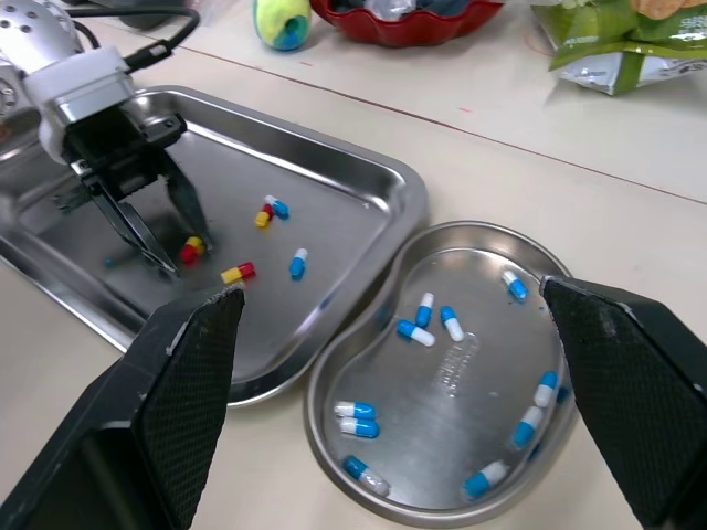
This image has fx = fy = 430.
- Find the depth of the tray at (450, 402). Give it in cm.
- 21.8 cm
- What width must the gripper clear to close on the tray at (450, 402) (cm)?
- 11.2 cm
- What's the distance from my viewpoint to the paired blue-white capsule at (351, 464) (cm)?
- 19.4 cm
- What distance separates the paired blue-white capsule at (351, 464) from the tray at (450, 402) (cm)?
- 5.9 cm
